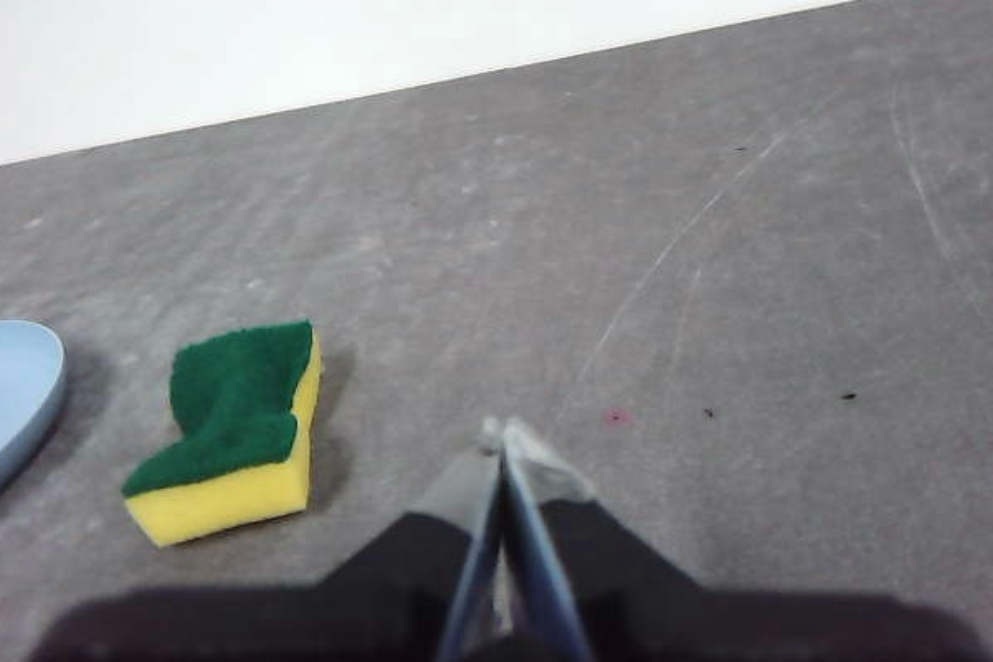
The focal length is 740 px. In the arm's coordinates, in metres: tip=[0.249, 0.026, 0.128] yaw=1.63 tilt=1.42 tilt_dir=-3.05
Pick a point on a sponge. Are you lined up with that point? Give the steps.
Sponge: at (235, 428)
Spot straight below the gripper: below the picture
Gap right in the picture ≈ -0.124 m
Gap up in the picture ≈ 0.130 m
Picture right, in the arm's axes = (cos(yaw), sin(yaw)) = (cos(1.63), sin(1.63)) = (-0.059, 0.998)
Picture up, in the arm's axes = (-sin(yaw), cos(yaw)) = (-0.998, -0.059)
Move = gap right * picture right + gap up * picture up = -0.124 * (-0.059, 0.998) + 0.130 * (-0.998, -0.059) = (-0.122, -0.131) m
Target = tip + move = (0.249, 0.026) + (-0.122, -0.131) = (0.127, -0.105) m
Distance to move = sqrt((-0.122)^2 + (-0.131)^2) = 0.179 m
Lined up (within 0.02 m)? 0.179 >= 0.02, so no
